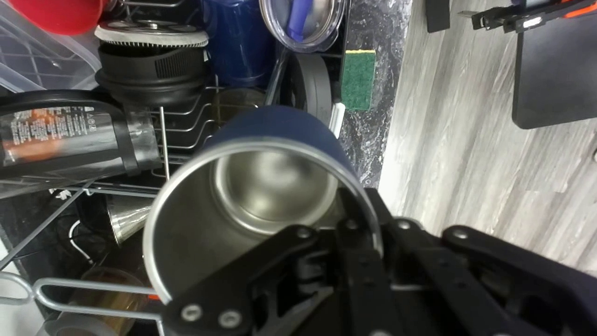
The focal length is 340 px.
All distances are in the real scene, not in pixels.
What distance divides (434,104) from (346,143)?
3.389 feet

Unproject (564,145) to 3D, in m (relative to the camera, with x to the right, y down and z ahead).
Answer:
(1.147, -0.103, 1.478)

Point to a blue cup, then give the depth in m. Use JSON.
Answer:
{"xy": [240, 42], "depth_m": 0.325}

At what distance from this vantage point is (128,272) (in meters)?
0.582

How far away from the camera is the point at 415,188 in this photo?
5.392ft

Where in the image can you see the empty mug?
(280,123)

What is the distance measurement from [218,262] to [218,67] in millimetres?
245

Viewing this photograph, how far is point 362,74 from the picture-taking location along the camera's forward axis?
47.1cm

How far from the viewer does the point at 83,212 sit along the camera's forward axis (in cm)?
61.1

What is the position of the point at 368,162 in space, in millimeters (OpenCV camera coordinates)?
(115, -12, 562)

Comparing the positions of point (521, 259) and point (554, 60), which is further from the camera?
point (554, 60)

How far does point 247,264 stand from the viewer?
0.102 metres

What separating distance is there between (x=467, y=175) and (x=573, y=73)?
1166mm

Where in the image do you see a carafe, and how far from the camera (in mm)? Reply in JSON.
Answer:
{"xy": [60, 135], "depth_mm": 352}

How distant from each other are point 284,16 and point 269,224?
0.583 feet

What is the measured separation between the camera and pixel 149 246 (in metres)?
0.141

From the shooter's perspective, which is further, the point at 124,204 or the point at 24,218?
the point at 24,218

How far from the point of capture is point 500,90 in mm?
1379

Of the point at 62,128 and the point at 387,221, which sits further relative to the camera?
the point at 62,128

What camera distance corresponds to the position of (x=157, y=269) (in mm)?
145
